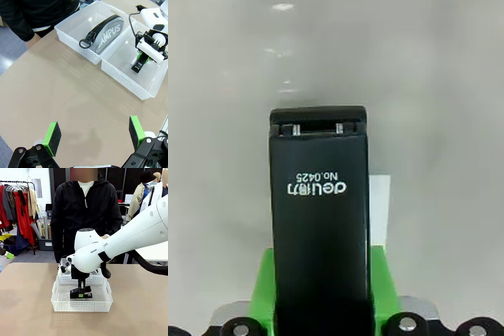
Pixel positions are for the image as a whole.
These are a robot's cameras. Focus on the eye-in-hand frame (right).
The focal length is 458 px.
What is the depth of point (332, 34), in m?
0.163
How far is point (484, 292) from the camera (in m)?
0.200
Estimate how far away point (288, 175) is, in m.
0.120
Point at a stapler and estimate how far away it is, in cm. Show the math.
Position in the image: (318, 266)
Edges: (273, 267), (370, 264)
Apparent span = √((370 − 273)² + (267 − 264)²) = 97 px
Physical span ≈ 2.6 cm
Distance from the camera = focal length × physical span / apparent span = 458 × 2.6 / 97 = 12.3 cm
